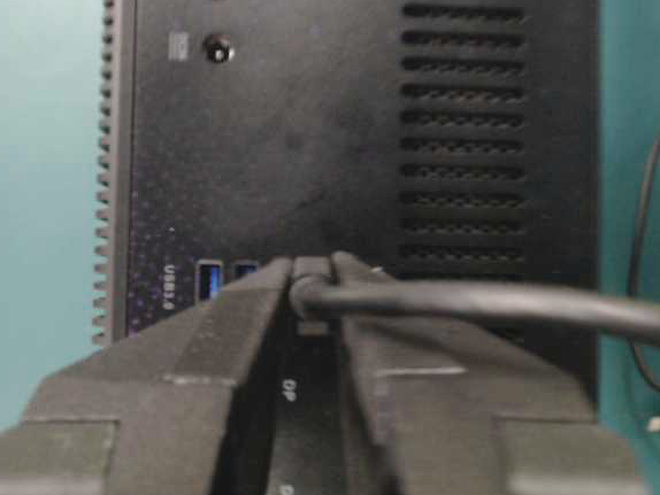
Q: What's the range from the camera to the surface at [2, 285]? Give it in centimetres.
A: 30.8
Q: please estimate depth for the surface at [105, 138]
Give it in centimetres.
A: 16.3
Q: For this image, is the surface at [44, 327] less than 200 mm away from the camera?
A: nope
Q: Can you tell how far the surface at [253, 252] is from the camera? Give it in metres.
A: 0.163
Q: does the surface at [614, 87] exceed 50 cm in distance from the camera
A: nope
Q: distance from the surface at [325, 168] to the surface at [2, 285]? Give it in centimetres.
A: 20.0
